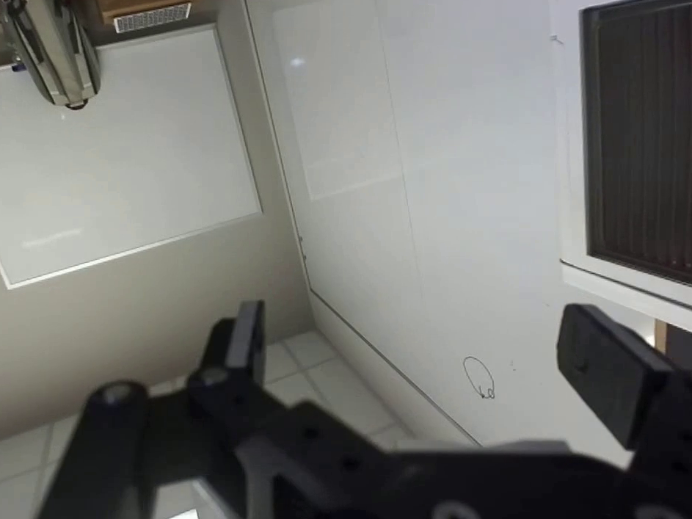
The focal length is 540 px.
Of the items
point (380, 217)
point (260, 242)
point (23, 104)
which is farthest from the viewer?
point (260, 242)

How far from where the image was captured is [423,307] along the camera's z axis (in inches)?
66.46

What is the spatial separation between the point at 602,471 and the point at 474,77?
1.104m

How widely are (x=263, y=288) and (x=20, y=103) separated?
132.8cm

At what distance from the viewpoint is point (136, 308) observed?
250.2 centimetres

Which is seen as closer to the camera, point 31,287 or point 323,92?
point 323,92

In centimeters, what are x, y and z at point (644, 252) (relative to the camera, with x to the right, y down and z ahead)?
(23.3, -0.5, 44.0)

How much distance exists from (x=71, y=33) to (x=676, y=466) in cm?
239.9

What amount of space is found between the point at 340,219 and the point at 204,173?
2.393 ft

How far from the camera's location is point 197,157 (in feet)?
7.839

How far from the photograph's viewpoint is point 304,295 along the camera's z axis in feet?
9.070

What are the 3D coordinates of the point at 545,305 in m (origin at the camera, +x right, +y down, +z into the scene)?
(0.411, 0.096, 1.147)

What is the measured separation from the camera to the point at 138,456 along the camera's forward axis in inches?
3.45

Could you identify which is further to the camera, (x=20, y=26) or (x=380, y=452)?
(x=20, y=26)

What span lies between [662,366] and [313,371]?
254.5 centimetres

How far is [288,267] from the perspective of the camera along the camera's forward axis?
8.826 feet

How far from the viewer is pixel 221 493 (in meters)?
0.109

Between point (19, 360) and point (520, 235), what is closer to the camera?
point (520, 235)

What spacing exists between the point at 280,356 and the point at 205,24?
1.599m

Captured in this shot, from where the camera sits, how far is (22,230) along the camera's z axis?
224.0 cm

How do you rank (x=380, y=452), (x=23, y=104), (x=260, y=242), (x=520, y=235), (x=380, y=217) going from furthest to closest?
1. (x=260, y=242)
2. (x=23, y=104)
3. (x=380, y=217)
4. (x=520, y=235)
5. (x=380, y=452)

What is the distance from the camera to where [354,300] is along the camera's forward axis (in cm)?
229.8

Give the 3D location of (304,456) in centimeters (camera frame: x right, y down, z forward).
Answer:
(-0.7, 3.2, 8.6)
